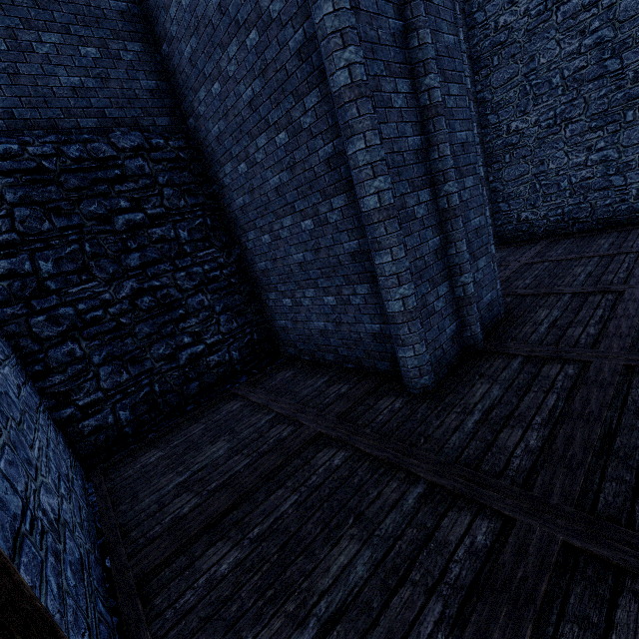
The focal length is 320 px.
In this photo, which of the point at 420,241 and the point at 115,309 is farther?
the point at 115,309

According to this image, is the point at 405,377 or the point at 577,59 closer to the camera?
the point at 405,377

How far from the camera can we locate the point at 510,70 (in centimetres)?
1165

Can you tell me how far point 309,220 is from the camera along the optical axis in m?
5.86

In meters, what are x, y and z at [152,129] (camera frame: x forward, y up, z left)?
(7.22, 4.30, 3.78)

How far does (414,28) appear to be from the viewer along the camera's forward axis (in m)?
4.47

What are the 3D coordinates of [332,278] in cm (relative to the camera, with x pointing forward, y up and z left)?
(600, 78, -25)

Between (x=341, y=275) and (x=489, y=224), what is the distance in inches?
126

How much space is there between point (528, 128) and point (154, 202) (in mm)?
13245

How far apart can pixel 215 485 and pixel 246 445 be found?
0.79 m

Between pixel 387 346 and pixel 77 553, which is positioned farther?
pixel 387 346

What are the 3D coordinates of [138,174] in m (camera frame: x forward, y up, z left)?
(6.75, 3.07, 3.83)

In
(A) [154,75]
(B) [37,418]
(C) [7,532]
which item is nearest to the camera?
(C) [7,532]

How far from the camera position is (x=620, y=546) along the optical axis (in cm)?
236

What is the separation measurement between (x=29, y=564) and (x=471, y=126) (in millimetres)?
7780

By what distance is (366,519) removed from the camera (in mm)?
3215

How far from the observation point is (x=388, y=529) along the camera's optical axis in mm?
3047

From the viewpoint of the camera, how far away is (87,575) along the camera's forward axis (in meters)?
3.00

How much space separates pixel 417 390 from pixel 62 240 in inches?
270

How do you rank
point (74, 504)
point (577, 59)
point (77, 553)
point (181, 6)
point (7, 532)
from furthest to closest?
point (577, 59)
point (181, 6)
point (74, 504)
point (77, 553)
point (7, 532)

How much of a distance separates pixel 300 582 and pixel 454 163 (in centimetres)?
612

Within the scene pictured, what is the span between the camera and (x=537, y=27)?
1073 centimetres

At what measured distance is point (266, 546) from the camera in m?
3.26
